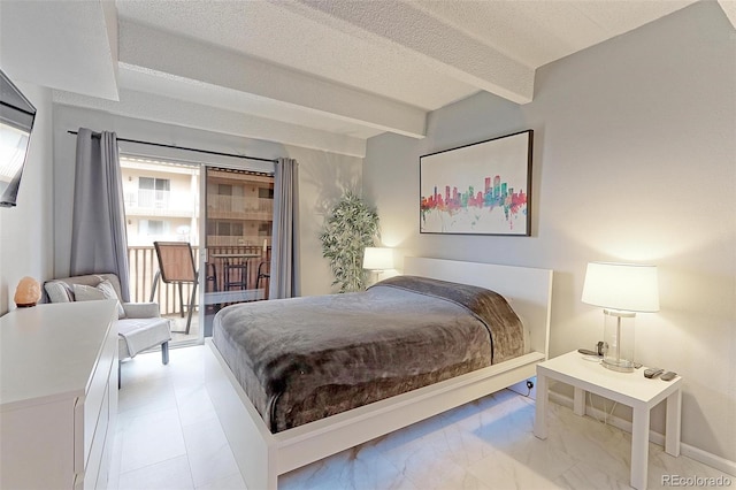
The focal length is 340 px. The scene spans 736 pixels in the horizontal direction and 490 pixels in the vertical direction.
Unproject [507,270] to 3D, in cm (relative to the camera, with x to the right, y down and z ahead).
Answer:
(121, 22, 296)

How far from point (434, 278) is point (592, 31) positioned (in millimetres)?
2359

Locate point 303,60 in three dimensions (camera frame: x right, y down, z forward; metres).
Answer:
(-0.51, -1.44, 2.66)

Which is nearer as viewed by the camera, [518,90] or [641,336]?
[641,336]

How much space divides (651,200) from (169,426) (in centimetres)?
350

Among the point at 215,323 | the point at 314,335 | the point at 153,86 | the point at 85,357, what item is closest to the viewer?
the point at 85,357

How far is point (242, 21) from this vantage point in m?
2.18

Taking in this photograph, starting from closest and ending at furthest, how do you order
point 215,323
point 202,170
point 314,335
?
point 314,335
point 215,323
point 202,170

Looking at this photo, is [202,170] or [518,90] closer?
[518,90]

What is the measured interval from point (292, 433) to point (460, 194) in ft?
8.65

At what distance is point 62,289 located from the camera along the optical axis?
104 inches

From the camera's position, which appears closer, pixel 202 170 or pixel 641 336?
pixel 641 336

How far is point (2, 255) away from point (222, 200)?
2324 millimetres

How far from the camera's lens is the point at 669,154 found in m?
2.14

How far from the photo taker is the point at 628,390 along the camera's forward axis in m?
1.85

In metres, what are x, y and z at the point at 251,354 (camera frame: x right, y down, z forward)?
(-0.64, 0.60, 1.87)

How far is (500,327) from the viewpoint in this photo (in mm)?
2529

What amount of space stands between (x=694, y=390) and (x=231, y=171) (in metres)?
4.51

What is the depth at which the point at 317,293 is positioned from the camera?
4691 mm

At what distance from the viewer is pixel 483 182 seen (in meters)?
3.19

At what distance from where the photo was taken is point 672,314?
6.96 feet

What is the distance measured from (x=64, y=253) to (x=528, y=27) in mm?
4293

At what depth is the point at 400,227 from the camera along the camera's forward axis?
4.30m
